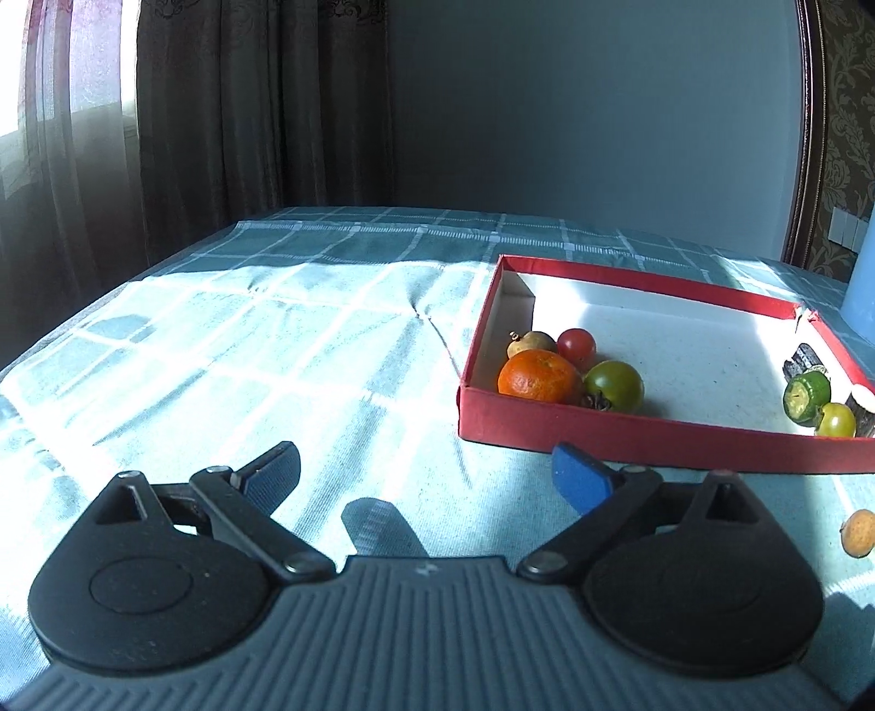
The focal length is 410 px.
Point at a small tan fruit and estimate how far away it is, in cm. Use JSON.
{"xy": [536, 339], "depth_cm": 23.1}
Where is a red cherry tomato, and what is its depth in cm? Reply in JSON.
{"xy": [575, 344], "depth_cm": 24.0}
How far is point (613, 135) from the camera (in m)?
0.92
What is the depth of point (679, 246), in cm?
51.9
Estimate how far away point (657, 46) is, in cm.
72.8
